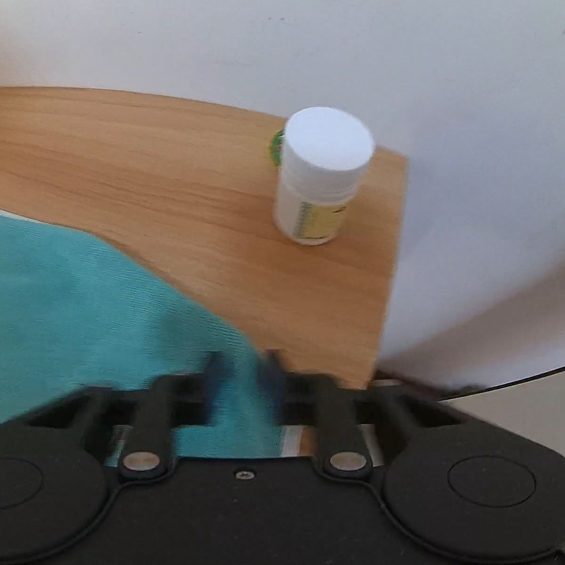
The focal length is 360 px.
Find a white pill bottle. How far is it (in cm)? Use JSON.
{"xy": [328, 148], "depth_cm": 13.7}
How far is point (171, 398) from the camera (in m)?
0.084
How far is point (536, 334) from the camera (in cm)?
32.9
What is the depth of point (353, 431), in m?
0.068
